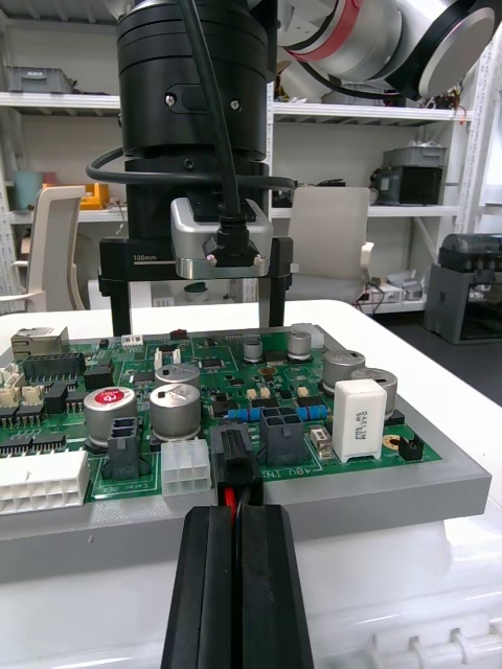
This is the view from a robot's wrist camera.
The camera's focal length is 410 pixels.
Find any black connectors and give the pixel.
(280, 434)
